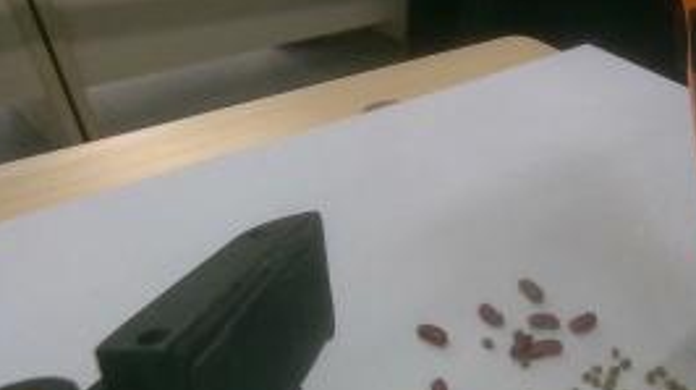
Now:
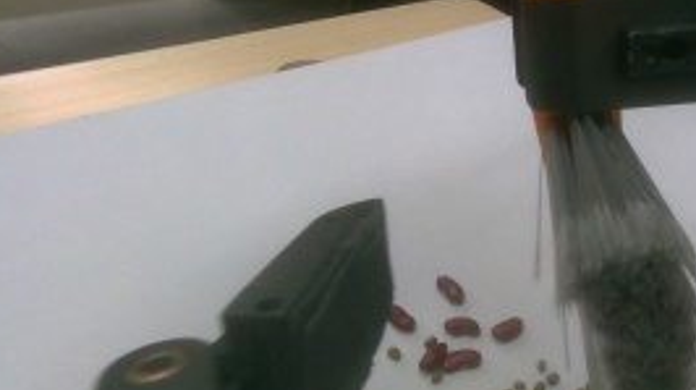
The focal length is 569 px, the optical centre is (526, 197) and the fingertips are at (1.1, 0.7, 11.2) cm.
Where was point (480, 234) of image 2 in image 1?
[553, 243]
